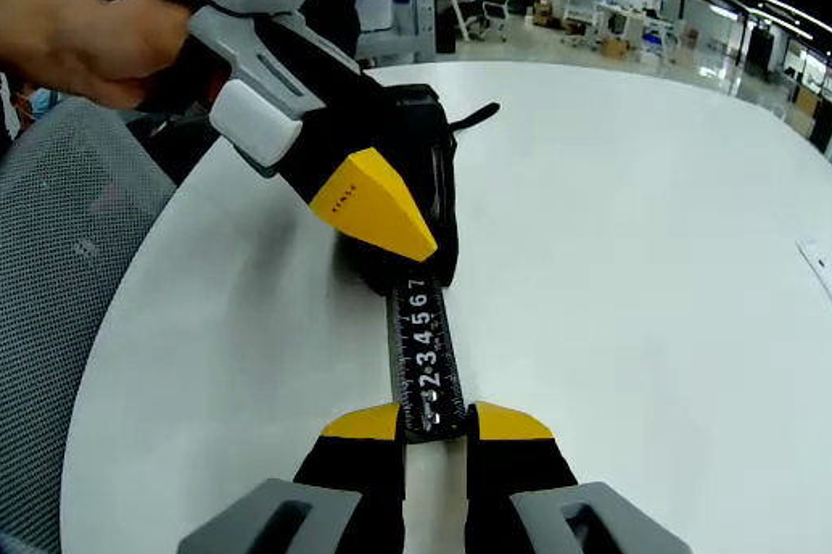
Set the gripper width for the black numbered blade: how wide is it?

2.3 centimeters

